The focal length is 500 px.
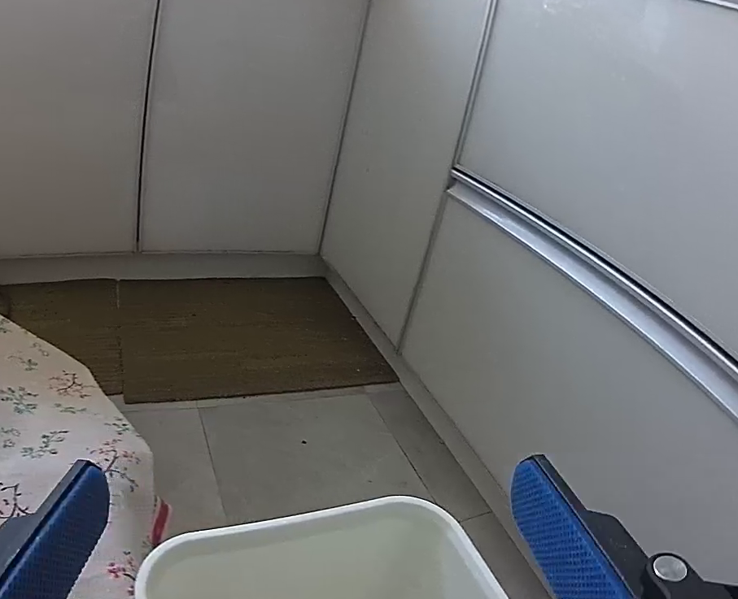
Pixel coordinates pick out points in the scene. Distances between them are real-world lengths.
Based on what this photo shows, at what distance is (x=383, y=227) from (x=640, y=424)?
559mm

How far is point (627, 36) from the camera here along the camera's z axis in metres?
0.414

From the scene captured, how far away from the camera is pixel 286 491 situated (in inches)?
24.82

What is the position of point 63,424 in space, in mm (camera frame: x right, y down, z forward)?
(-249, 102, 347)

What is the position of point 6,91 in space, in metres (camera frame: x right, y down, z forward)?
(-0.620, -0.383, 0.658)

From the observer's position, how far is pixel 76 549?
0.251ft

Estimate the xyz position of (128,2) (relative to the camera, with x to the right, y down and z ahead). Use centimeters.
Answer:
(-39.6, -52.7, 68.7)

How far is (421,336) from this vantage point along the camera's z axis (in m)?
0.776

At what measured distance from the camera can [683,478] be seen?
0.370 meters

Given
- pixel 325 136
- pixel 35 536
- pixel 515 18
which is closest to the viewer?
pixel 35 536

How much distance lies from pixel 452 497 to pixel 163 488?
40.6 cm

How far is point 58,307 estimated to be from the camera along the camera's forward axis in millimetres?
843

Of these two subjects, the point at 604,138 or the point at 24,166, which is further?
the point at 24,166

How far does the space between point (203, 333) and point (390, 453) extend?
411 millimetres

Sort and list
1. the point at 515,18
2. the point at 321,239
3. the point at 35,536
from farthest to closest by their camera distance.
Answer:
the point at 321,239
the point at 515,18
the point at 35,536

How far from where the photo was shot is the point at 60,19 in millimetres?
645

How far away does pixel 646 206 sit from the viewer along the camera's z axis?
42.2 cm

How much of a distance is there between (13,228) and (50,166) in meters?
0.150

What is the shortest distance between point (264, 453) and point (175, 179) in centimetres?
55.1

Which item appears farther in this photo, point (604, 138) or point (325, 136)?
point (325, 136)

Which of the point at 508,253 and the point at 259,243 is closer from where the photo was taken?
the point at 508,253

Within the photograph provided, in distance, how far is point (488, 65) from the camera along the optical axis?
1.989ft

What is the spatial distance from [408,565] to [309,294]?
80.9 centimetres
